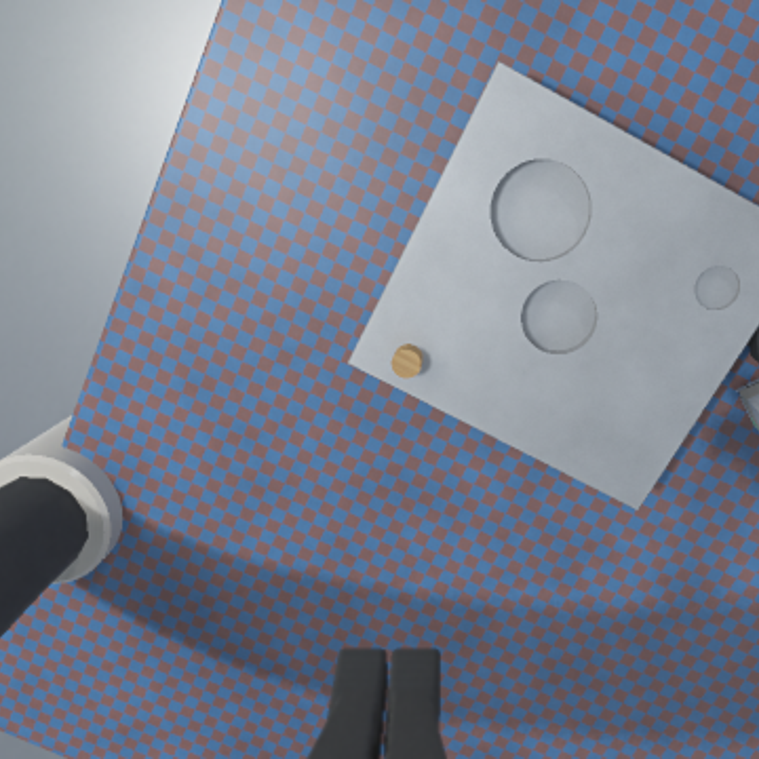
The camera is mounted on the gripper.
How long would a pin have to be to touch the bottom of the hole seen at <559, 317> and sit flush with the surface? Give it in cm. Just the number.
1

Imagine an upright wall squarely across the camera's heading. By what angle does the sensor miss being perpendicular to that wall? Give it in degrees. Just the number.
18

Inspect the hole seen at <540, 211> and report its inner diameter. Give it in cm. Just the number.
5

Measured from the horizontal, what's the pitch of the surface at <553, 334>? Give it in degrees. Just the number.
0

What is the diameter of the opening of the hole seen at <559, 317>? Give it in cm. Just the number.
4

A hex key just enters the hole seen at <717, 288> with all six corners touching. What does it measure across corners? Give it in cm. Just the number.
2

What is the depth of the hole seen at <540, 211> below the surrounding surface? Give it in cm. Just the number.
1

